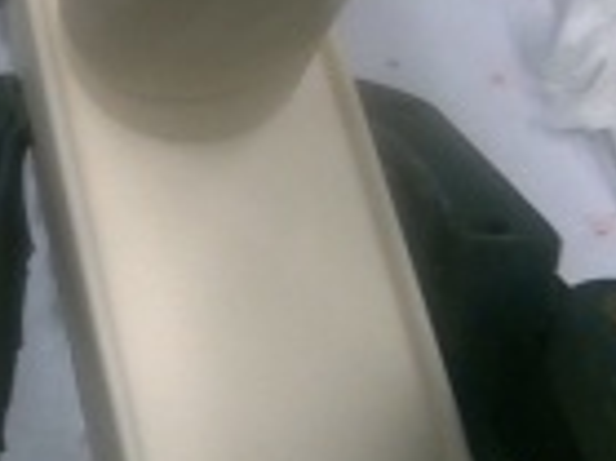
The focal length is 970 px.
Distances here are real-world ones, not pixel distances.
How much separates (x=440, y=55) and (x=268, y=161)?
0.171 m

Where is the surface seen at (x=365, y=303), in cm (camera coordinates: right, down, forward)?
(0.4, 0.6, 8.6)

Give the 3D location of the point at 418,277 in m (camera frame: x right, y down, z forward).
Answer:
(0.009, 0.004, 0.090)

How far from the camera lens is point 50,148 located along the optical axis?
88 mm

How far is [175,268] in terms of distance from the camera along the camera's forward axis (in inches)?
3.29

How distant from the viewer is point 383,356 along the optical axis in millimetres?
85

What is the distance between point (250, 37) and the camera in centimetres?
8.3

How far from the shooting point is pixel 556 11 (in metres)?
0.270

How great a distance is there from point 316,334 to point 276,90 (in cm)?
2.3

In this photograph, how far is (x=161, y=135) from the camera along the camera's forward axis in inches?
3.46

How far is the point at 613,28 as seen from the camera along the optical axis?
0.885 ft

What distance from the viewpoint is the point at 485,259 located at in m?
0.084

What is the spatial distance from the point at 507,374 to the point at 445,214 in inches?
0.55

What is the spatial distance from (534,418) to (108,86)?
46 millimetres

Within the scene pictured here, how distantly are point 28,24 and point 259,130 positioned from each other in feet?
0.082

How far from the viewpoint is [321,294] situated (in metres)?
0.085

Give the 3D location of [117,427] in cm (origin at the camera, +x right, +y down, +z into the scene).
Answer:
(-1.5, 1.6, 7.8)
